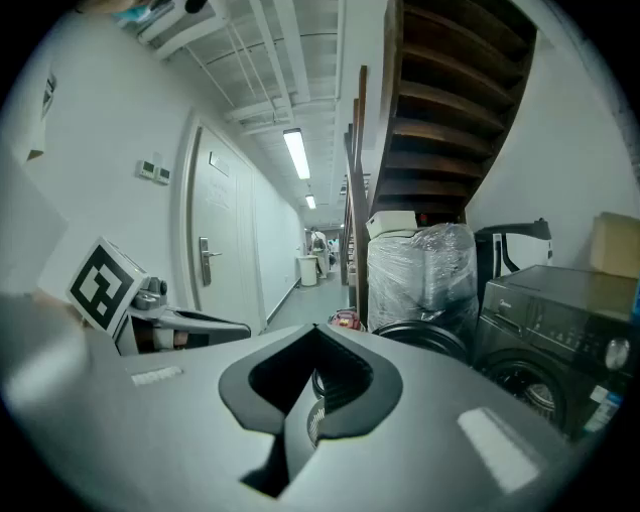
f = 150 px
Which sits further from the lens, the spot at column 287, row 306 or the spot at column 294, row 320? The spot at column 287, row 306
distance the spot at column 397, row 173 and the spot at column 287, row 306 2.51 m
Which has the larger depth value, the spot at column 251, row 274 or the spot at column 279, row 274? The spot at column 279, row 274
Depth check: which is nearer the camera, the spot at column 204, row 267 or the spot at column 397, row 173? The spot at column 204, row 267
Find the distance between the spot at column 460, row 281 and the camera. 0.61 m
what's the real distance the spot at column 460, row 281 to the spot at column 294, row 320 1.99 m
